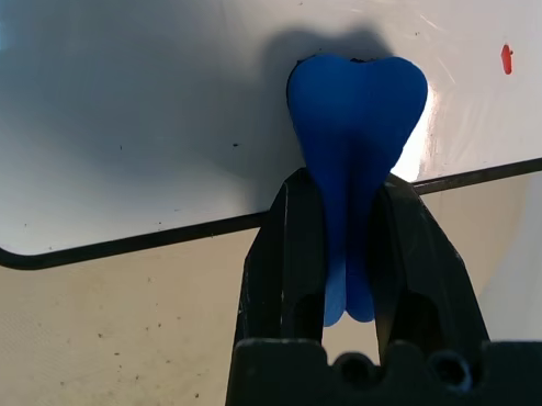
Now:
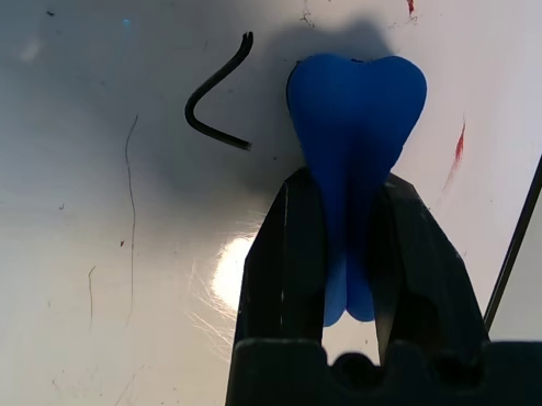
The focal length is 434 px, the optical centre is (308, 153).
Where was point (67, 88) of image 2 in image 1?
out of view
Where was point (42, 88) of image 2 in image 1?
out of view
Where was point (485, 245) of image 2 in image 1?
out of view
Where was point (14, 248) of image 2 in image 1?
out of view
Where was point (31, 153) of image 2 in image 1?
out of view
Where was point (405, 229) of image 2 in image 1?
on the gripper
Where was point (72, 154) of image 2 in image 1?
out of view
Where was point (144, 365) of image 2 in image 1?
out of view
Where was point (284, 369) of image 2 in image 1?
on the gripper
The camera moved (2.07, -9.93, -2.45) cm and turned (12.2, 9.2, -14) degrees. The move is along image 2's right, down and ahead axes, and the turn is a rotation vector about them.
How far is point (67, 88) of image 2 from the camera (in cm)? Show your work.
Same point in image 1: out of view, so can't triangulate
Depth ≈ 10.7 cm
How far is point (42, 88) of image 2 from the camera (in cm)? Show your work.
Same point in image 1: out of view, so can't triangulate
Depth ≈ 10.5 cm
